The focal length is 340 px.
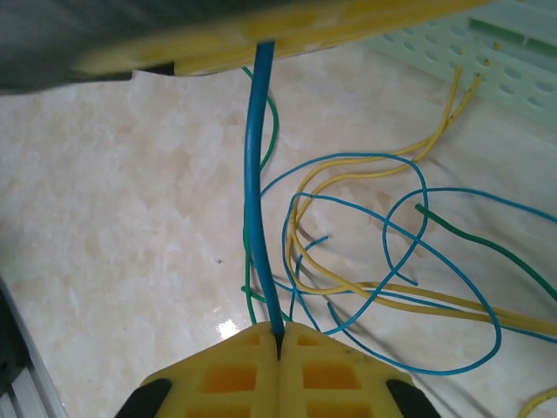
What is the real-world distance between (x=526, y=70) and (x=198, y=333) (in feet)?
0.780

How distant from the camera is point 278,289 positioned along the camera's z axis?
0.222 m

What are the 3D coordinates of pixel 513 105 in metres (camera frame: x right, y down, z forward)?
(0.128, -0.058, 0.185)

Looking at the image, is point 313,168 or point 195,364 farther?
point 313,168

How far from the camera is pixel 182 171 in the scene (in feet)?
0.905

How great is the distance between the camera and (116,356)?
10.24 inches

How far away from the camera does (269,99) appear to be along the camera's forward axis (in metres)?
0.255

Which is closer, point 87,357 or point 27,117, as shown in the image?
point 87,357

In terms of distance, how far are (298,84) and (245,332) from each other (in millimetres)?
210

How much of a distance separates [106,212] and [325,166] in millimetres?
198

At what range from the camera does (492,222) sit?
0.184 meters

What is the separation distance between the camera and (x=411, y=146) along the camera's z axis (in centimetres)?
20.6

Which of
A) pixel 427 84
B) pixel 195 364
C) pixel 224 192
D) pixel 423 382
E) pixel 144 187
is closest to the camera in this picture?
pixel 195 364

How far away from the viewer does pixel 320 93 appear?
9.58 inches

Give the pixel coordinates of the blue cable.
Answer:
(255,173)

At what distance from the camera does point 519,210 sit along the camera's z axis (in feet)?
0.592

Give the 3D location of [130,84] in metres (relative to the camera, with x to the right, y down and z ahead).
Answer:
(-0.142, -0.123, 0.327)

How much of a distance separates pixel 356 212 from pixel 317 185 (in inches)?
1.29
